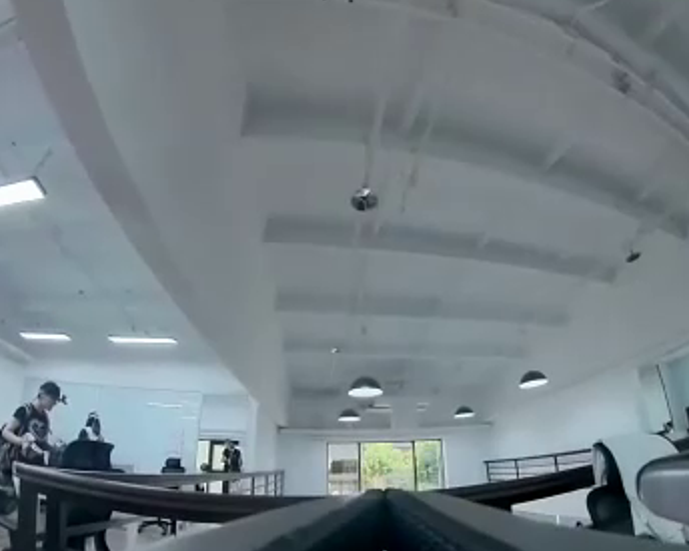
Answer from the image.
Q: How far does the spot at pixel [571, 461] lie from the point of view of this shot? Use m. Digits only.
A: 3.575
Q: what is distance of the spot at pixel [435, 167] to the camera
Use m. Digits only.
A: 2.768
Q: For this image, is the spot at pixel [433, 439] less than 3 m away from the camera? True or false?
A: False.
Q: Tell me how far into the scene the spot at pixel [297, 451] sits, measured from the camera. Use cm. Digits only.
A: 484.6
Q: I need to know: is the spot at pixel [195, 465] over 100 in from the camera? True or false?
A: True.
